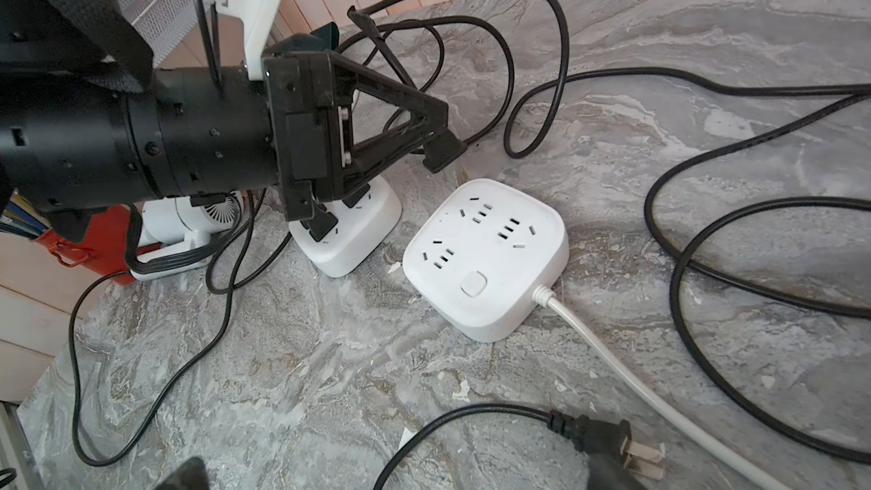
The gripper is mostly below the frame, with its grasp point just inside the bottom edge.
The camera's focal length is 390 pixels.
### How far is the white power strip near 486,257 displaced sideways from the gripper fingers? Measure in cm. Round it. Digits only. Use signs: + is right.
6

### how far till the fingertips are even with the loose black plug near 601,438
Measure in cm. Round it. Digits only.
7

### How far past the fingertips, in the pointing direction, is the white power strip near 486,257? Measure in cm. Round it. Digits only.
17

